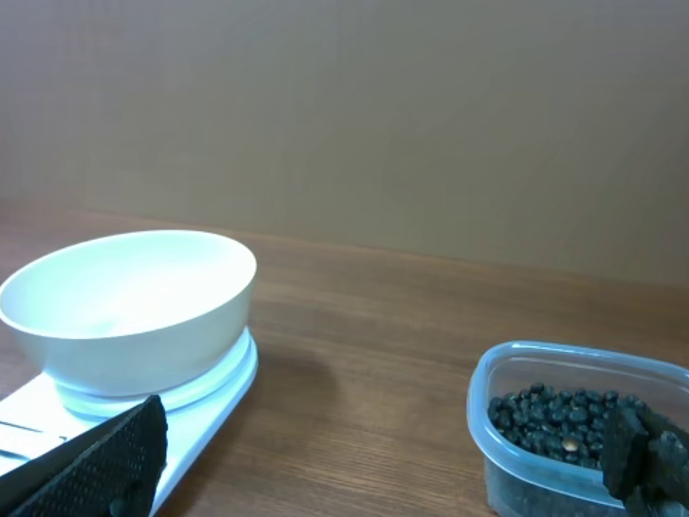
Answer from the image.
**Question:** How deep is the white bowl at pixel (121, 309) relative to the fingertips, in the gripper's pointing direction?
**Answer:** 26.4 cm

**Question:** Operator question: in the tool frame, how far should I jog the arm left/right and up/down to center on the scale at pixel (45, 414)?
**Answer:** left: 23.8 cm and down: 15.6 cm

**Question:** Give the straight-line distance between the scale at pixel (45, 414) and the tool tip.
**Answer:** 33.0 cm

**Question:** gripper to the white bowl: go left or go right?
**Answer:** left

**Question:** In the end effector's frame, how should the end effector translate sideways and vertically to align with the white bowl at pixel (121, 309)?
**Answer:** left: 23.1 cm and down: 13.1 cm

